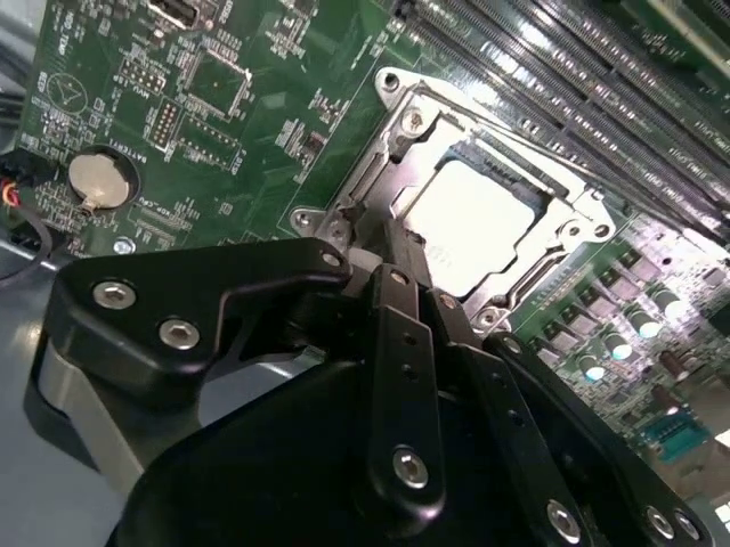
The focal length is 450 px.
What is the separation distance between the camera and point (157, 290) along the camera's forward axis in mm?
77

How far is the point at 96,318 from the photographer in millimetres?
66

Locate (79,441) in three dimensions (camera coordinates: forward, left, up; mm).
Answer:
(77, 49, -29)

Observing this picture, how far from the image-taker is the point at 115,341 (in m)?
0.07

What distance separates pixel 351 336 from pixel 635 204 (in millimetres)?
122

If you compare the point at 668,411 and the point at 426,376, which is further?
the point at 668,411

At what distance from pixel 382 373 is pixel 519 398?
0.03m

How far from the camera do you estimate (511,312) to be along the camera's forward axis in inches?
7.18

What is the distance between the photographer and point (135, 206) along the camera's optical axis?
0.539ft

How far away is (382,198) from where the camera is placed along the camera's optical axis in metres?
0.15

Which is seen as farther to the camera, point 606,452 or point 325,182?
point 325,182

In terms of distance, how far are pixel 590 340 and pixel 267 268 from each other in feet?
0.52

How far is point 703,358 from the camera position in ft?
0.66

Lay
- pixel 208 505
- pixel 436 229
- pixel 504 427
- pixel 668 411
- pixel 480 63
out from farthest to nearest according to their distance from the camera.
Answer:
1. pixel 668 411
2. pixel 436 229
3. pixel 480 63
4. pixel 504 427
5. pixel 208 505

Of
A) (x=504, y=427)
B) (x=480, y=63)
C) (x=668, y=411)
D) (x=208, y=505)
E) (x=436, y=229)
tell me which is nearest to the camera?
(x=208, y=505)

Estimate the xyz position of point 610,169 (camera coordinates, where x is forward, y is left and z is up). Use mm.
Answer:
(154, -85, 35)

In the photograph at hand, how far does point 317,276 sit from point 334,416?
3.9cm

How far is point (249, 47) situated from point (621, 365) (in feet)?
0.65

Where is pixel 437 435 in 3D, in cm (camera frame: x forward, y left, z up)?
(7.1, -1.2, -2.6)

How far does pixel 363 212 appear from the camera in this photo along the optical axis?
0.16 metres

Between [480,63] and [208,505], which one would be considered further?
[480,63]

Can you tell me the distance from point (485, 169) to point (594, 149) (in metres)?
0.04

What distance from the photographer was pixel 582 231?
162 millimetres
